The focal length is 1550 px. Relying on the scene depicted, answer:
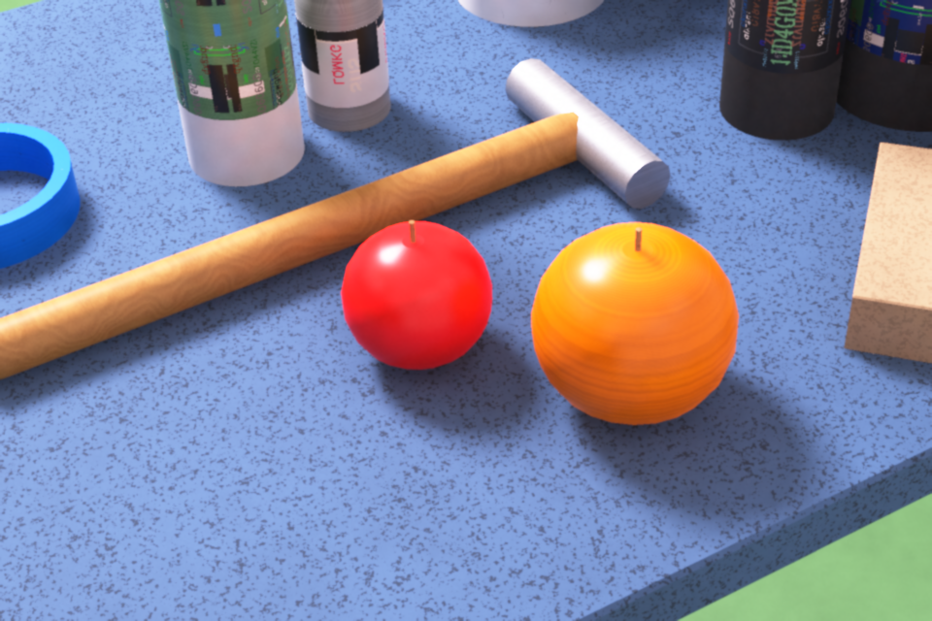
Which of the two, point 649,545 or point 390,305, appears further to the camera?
point 390,305

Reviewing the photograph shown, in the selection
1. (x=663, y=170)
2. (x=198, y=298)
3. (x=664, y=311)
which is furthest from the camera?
(x=663, y=170)

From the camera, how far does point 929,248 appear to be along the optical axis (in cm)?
67.5

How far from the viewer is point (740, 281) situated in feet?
2.329

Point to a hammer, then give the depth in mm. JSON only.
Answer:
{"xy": [346, 220], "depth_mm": 721}

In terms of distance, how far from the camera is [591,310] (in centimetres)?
59.7

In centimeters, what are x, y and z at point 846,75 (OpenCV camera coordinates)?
(19.7, -12.2, 80.2)

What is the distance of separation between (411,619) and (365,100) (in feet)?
1.065

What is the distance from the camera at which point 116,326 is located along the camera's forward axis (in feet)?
2.240

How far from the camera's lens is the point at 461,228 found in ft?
2.452

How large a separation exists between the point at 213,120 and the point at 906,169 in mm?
331

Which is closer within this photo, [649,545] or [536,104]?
[649,545]

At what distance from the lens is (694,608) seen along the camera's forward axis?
602mm

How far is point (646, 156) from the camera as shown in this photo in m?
0.742

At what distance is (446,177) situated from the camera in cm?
74.1

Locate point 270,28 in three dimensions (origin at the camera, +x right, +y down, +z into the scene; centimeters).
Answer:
(-9.3, -13.4, 73.4)

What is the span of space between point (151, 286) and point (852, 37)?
0.373 meters

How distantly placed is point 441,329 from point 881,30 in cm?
29.3
